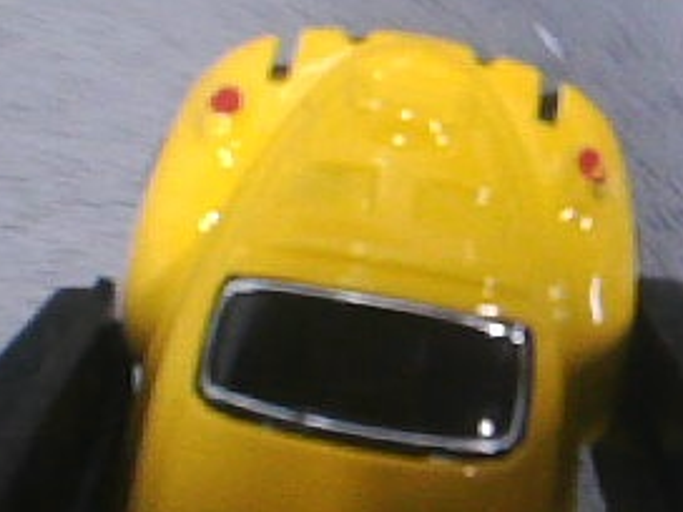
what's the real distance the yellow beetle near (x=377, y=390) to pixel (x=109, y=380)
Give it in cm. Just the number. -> 2.6
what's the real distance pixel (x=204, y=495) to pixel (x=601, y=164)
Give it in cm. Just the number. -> 4.6
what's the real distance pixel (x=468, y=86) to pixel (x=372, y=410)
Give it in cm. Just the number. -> 3.2
